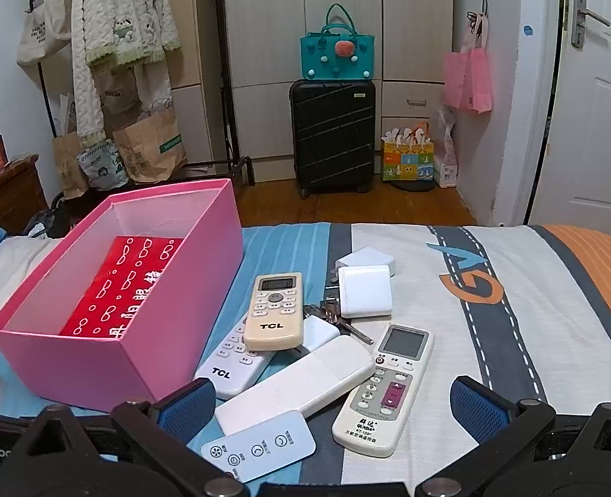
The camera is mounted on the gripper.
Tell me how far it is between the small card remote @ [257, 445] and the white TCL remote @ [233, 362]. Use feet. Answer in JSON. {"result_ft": 0.3}
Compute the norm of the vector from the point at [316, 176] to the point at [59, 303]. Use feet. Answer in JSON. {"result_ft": 4.4}
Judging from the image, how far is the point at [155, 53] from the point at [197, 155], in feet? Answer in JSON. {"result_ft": 2.0}
